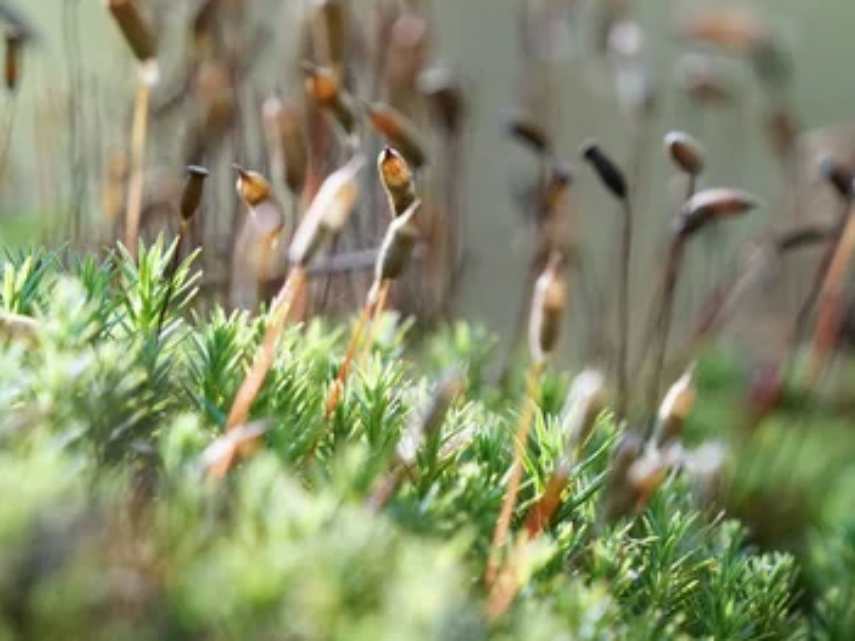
Input: How long is the thin hair-like stalk at (532, 398)? In centimeters, please. Format: JSON
Output: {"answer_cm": 1.2}
Input: depth of the plant stem at (515, 474)
In centimeters, please. Format: JSON
Output: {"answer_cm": 6.8}
Input: Give me the direct distance from the brown seed pod at (327, 213) to the brown capsule at (549, 310). In centimeters, please. Format: JSON
Output: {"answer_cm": 0.8}
